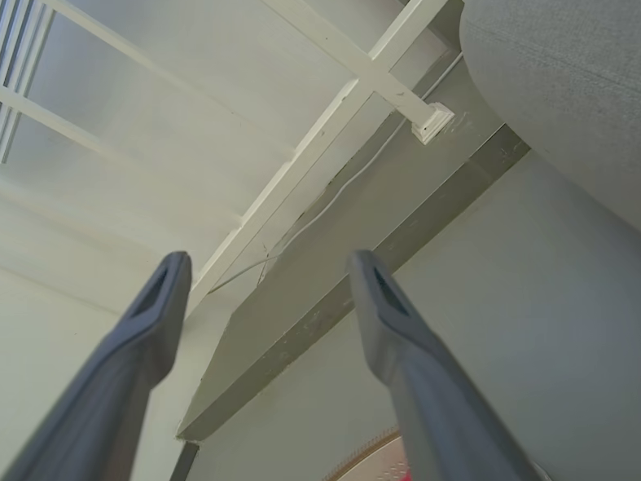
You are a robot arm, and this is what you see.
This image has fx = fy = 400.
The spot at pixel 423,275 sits 75.7 cm from the camera.
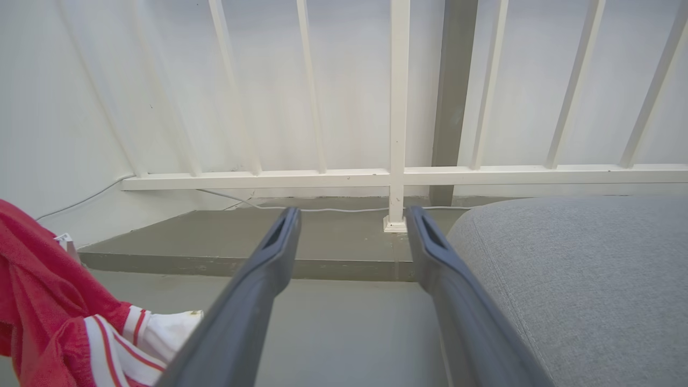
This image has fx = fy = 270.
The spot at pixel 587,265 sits 27.3 cm from the camera.
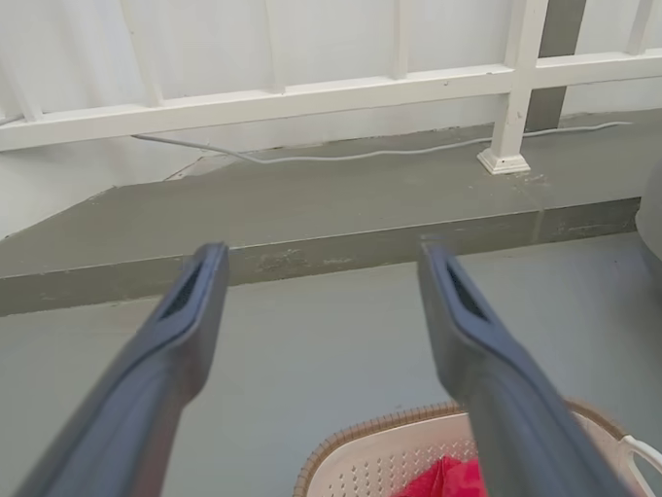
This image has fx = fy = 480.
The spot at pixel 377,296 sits 74.9 cm from the camera.
